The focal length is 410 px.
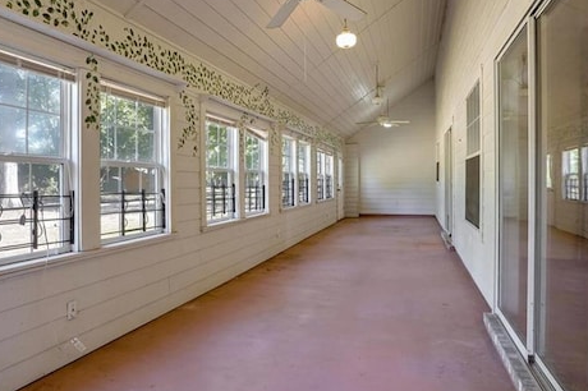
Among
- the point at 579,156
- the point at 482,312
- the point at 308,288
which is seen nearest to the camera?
the point at 579,156

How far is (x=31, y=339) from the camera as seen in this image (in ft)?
8.05

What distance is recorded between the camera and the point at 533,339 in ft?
8.25

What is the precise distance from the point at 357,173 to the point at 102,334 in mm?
11287

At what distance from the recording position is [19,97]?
2.47m

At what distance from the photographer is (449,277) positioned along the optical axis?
17.2ft

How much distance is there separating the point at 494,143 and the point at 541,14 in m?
1.26

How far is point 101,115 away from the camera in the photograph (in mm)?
3039

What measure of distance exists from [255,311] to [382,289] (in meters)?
1.59

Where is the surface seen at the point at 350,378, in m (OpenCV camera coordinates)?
(0.34, 1.13, 2.61)

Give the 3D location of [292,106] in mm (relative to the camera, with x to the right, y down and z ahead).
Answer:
(-45, -1596, 7396)

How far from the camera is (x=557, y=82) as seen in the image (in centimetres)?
212

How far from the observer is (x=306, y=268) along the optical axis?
228 inches

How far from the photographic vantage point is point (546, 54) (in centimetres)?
227

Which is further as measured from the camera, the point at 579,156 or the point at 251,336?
the point at 251,336

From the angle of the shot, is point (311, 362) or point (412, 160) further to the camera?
point (412, 160)

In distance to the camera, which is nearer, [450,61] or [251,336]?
[251,336]

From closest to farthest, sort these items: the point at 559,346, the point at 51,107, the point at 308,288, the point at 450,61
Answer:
1. the point at 559,346
2. the point at 51,107
3. the point at 308,288
4. the point at 450,61

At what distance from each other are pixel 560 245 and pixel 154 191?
3.06 meters

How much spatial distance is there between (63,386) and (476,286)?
4.09m

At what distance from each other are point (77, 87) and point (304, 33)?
10.1ft

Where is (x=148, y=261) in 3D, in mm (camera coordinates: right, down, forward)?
(-1264, 571, 3542)

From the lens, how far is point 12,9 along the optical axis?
2219mm
